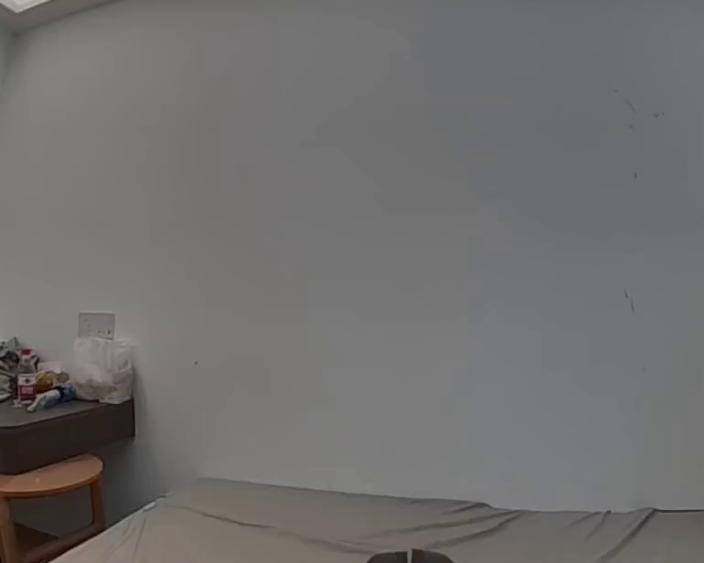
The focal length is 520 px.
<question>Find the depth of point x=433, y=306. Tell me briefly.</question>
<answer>153 centimetres.</answer>
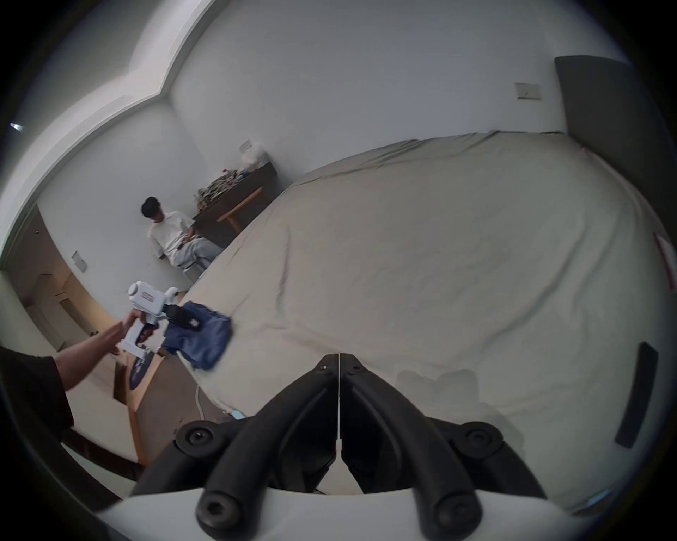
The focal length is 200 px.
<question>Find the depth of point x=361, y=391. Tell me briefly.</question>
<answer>7 centimetres.</answer>
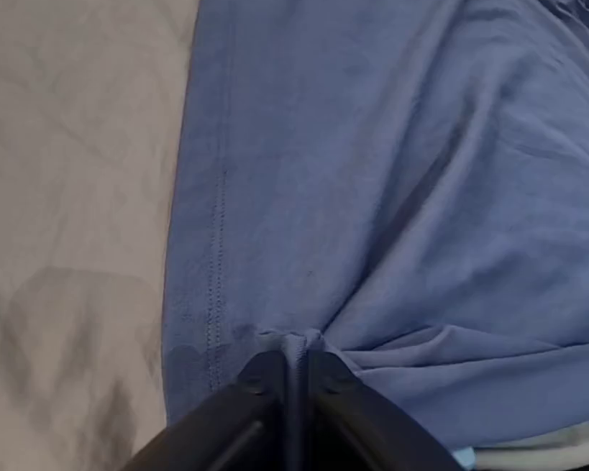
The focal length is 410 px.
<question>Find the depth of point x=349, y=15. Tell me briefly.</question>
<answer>23 centimetres.</answer>
